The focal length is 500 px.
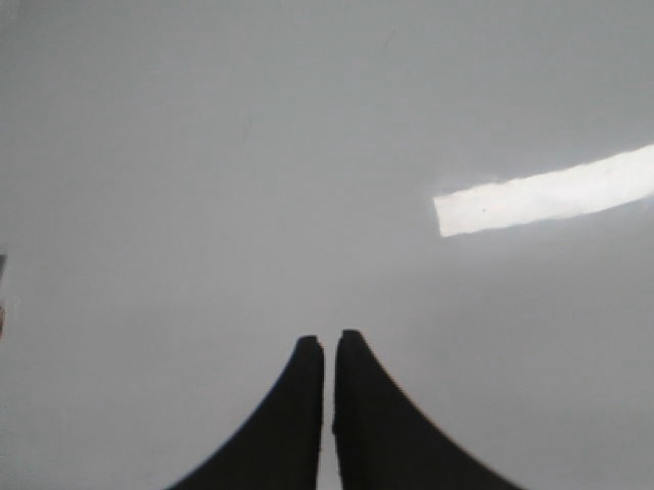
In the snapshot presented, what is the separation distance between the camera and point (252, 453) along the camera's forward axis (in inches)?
2.72

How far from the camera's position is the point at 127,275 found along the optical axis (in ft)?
1.11

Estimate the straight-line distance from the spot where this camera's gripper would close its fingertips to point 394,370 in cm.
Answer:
14.6

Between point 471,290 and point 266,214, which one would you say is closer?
point 471,290

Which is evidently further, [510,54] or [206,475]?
[510,54]

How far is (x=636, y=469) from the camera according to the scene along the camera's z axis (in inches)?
8.19

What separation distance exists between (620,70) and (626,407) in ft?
0.53

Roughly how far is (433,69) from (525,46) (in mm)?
51

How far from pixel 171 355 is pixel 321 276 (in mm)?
106

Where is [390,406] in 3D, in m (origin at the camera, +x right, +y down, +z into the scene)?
(0.010, 0.028, 0.082)

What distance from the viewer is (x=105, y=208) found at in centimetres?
36.9

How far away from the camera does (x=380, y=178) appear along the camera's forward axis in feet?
0.95

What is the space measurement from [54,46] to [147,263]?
25.7 centimetres

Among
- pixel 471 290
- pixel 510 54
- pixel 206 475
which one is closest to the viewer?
pixel 206 475

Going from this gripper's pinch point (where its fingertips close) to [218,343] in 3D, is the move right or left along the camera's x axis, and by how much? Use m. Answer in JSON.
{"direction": "left", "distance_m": 0.067}

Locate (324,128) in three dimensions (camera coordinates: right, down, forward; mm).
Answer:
(-4, -67, 317)

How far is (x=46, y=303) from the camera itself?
14.08 inches

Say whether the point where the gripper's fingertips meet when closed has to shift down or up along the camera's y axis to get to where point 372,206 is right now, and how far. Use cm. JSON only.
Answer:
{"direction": "up", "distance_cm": 4.8}

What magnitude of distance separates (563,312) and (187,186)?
0.25 metres

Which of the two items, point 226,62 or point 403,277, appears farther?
point 226,62

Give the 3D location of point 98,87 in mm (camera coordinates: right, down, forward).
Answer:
(-192, -121, 416)

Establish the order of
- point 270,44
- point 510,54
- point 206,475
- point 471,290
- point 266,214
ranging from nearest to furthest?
point 206,475
point 471,290
point 510,54
point 266,214
point 270,44

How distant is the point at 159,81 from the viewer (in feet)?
1.28

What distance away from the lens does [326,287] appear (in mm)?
282

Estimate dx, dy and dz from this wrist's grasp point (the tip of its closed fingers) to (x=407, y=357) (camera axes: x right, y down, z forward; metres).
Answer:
(0.038, 0.031, 0.137)

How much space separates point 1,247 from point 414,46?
1.137 feet

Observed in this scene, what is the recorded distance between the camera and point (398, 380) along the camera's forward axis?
25.3cm
